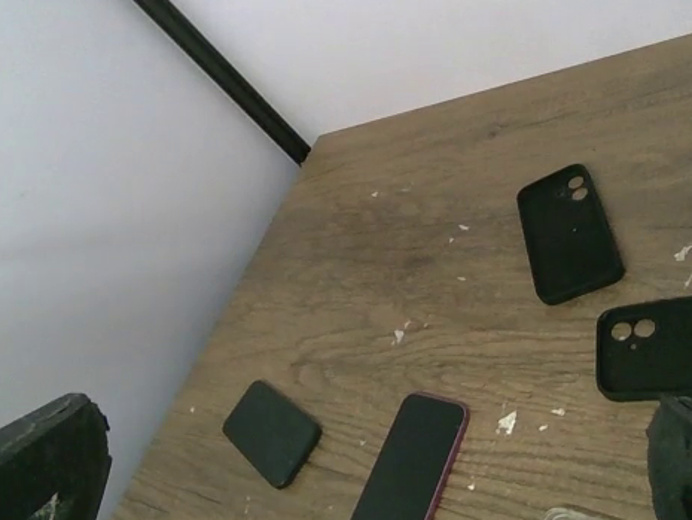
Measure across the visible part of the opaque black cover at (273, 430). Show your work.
True span ≈ 7.3 cm
Edge pixels: (250, 461), (293, 404)
Span in the image = sqrt((293 - 250)^2 + (461 - 404)^2) = 71 px
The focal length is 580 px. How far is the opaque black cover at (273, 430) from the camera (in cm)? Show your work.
Depth = focal length * true span / span in the image = 580 * 7.3 / 71 = 59.6 cm
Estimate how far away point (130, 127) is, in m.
0.843
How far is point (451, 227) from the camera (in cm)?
65.8
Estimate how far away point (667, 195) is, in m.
0.508
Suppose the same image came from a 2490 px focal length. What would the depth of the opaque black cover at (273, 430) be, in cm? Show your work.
Depth = focal length * true span / span in the image = 2490 * 7.3 / 71 = 256.0 cm
